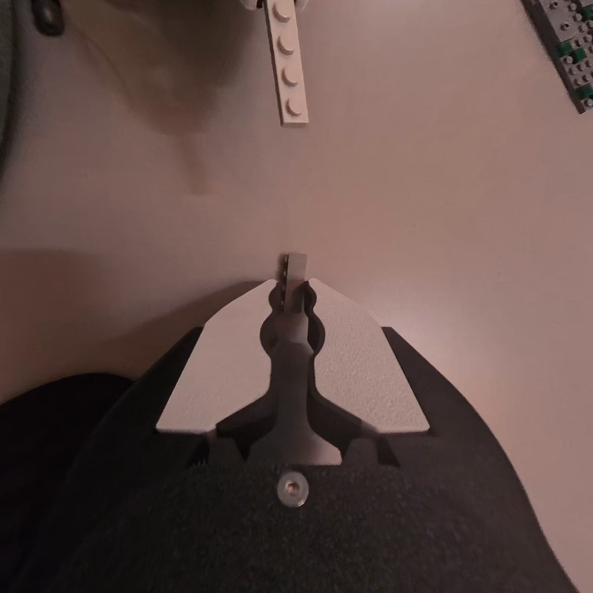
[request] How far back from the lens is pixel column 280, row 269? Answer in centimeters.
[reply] Approximately 14.9 cm
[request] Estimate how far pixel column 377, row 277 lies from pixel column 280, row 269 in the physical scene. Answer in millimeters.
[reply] Approximately 57 mm
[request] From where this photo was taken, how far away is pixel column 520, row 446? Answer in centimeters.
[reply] Approximately 16.4 cm
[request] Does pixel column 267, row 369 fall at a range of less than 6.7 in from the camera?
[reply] Yes
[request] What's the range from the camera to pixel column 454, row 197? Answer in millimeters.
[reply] Approximately 171 mm
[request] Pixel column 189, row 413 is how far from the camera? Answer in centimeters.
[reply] Approximately 6.6 cm
